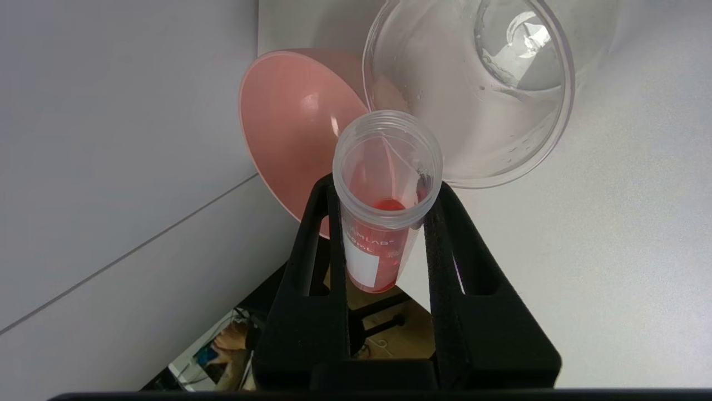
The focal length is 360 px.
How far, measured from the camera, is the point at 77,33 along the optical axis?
0.217 m

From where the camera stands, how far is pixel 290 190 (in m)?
0.318

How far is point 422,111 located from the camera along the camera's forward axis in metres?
0.273

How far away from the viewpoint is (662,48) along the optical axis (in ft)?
0.559

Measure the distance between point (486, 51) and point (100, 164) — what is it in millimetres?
298

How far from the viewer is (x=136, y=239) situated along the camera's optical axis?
0.368 metres

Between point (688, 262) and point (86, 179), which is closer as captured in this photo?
point (688, 262)

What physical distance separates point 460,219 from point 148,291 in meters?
0.455

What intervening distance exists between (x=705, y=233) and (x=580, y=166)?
0.071 m

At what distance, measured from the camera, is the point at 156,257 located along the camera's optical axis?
41.2 centimetres

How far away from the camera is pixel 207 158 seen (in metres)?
0.384

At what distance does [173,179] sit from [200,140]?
4.8cm

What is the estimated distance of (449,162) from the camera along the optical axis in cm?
28.4

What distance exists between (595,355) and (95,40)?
43.4 centimetres

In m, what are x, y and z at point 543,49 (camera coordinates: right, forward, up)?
(0.106, 0.198, 0.082)

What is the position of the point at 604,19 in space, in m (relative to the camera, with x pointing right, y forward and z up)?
(0.126, 0.177, 0.089)

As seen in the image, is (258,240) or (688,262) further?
(258,240)

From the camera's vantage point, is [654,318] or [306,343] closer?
[306,343]

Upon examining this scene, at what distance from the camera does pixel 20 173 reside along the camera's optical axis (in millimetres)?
241

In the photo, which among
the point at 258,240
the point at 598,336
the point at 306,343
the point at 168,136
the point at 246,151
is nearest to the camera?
the point at 306,343

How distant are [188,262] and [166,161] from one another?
18.7 centimetres

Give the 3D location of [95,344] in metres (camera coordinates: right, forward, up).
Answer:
(-0.302, 0.418, -0.172)

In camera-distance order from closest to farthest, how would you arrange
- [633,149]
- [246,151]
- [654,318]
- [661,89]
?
[661,89] < [633,149] < [654,318] < [246,151]
